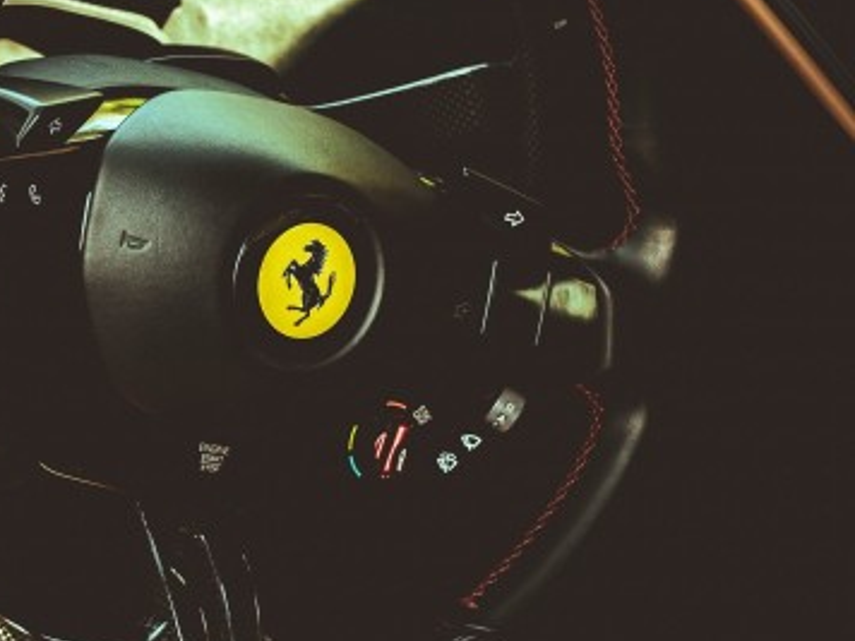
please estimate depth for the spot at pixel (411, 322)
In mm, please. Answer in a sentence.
The spot at pixel (411, 322) lies at roughly 1179 mm from the camera.
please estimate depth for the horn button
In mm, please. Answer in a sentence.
The horn button lies at roughly 1117 mm from the camera.
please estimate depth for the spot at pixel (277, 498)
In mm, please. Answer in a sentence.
The spot at pixel (277, 498) lies at roughly 1196 mm from the camera.
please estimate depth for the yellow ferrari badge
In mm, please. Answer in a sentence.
The yellow ferrari badge lies at roughly 1134 mm from the camera.
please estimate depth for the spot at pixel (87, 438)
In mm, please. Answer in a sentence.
The spot at pixel (87, 438) lies at roughly 1131 mm from the camera.
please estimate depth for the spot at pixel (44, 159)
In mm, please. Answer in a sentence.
The spot at pixel (44, 159) lies at roughly 1113 mm from the camera.
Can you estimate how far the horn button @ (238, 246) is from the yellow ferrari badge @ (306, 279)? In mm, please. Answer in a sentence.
The horn button @ (238, 246) lies at a distance from the yellow ferrari badge @ (306, 279) of about 33 mm.
